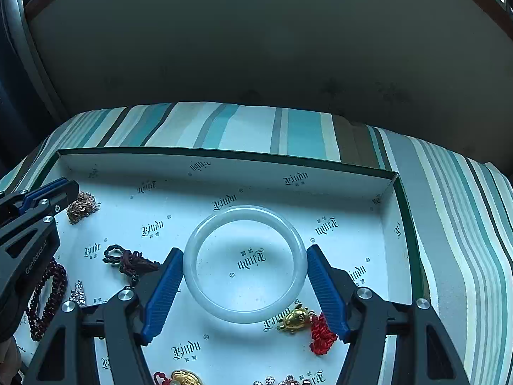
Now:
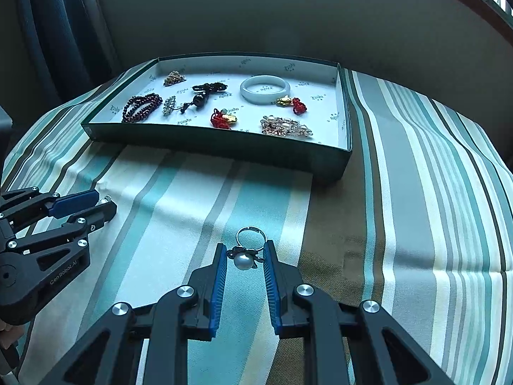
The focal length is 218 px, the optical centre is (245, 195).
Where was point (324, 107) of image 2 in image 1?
hidden
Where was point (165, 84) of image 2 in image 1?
[70, 219]
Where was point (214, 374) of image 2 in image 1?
out of view
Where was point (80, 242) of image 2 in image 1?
moved
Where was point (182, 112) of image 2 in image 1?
hidden
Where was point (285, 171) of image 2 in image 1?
out of view
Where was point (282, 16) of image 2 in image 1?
[259, 26]
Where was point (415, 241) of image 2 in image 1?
out of view
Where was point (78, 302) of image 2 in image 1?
out of view
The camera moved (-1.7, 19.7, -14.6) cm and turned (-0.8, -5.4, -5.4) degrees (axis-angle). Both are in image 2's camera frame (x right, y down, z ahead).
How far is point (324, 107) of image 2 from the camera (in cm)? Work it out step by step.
In image 1: hidden, so can't triangulate
Depth by eye ≈ 25.4 cm
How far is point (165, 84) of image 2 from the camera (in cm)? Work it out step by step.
In image 1: (70, 219)
Lens distortion: too large to triangulate
Depth by eye ≈ 32.5 cm
